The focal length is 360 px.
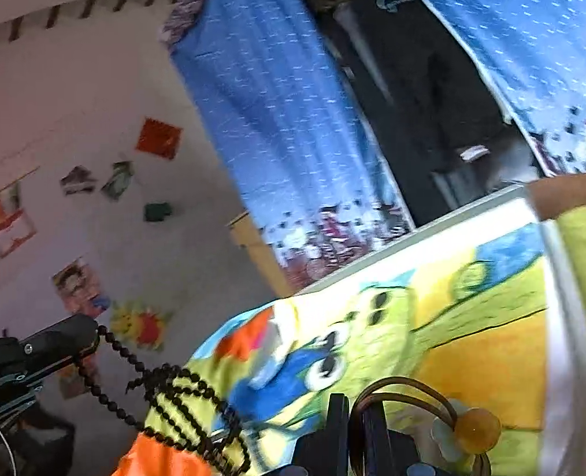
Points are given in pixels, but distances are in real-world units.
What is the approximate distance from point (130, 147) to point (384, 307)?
255.8 cm

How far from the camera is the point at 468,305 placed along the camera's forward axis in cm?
25.4

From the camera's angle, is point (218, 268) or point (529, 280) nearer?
point (529, 280)

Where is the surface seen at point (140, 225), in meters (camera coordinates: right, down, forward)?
(-1.034, -0.128, 2.267)

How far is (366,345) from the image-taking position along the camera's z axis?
0.325 meters

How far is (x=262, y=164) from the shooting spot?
1331 mm

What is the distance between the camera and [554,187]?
0.297 m

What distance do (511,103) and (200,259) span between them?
6.976 ft

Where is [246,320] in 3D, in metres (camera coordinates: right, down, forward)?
(-0.121, 0.207, 0.886)

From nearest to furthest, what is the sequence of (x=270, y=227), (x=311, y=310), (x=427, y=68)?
(x=311, y=310) < (x=427, y=68) < (x=270, y=227)

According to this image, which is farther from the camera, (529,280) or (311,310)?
(311,310)

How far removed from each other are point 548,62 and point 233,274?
2.283 meters

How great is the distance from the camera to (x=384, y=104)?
974 millimetres

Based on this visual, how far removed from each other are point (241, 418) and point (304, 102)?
962 millimetres

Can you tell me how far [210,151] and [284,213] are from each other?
1.681 m

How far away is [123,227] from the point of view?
2183 mm

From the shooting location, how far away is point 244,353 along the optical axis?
662 millimetres

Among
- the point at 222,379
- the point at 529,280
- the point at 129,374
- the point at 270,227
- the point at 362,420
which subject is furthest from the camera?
the point at 129,374

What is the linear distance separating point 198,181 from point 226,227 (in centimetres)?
42.4

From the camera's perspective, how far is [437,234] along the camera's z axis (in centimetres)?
31.9

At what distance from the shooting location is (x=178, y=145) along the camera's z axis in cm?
265.1

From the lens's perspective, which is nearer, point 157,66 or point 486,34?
point 486,34

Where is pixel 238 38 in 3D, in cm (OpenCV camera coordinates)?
(-21.4, -71.3, 110.8)
